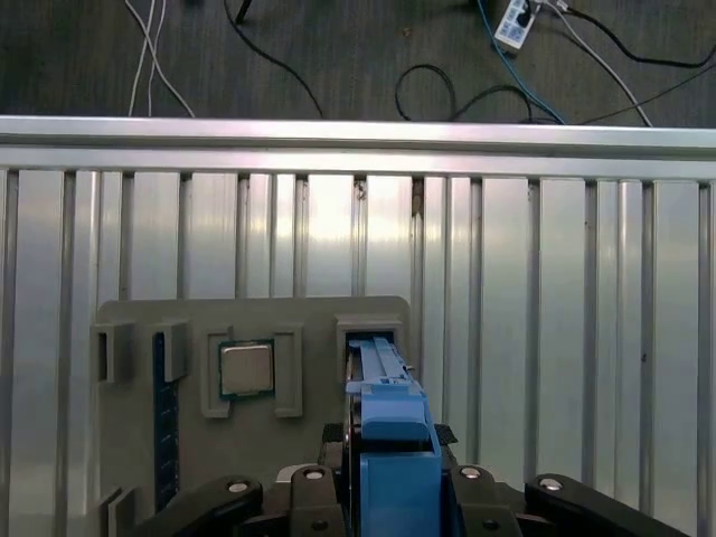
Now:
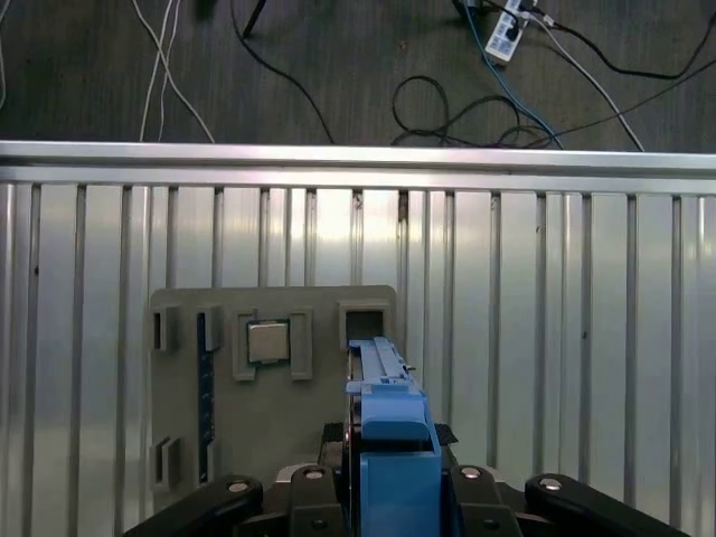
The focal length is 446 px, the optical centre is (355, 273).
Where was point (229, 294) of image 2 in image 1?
[198, 308]
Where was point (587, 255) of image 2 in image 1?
[648, 258]
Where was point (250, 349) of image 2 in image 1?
[223, 379]
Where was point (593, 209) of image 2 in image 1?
[656, 201]
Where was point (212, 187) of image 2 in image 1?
[177, 172]
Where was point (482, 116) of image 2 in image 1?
[491, 108]
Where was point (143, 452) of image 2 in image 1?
[90, 506]
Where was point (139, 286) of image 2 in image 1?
[85, 298]
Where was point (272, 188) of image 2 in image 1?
[253, 174]
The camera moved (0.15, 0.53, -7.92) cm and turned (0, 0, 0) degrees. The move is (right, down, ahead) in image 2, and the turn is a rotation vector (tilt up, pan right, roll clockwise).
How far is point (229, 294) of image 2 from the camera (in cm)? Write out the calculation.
Match in image 1: (198, 308)
Lens distortion: small
With the camera's turn undone = (198, 308) rotated by (0, 0, 0) degrees = (198, 308)
Disparity in x = 198 - 229 = -31 px
Pixels from centre = 198 - 355 = -157 px
Depth = (focal length · move right - pixels from centre · move ahead) / disparity = (446 · 0.15 - (-157) · (-7.92)) / (-31) = (66.9 - 1243.44) / (-31) = -1176.54 / (-31) = 38.0 cm
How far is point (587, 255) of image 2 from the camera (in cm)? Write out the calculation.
Match in image 1: (648, 258)
Lens distortion: small
With the camera's turn undone = (648, 258) rotated by (0, 0, 0) degrees = (648, 258)
Disparity in x = 648 - 587 = 61 px
Pixels from centre = 648 - 355 = 293 px
Depth = (focal length · move right - pixels from centre · move ahead) / disparity = (446 · 0.15 - 293 · (-7.92)) / 61 = (66.9 - (-2320.56)) / 61 = 2387.46 / 61 = 39.1 cm
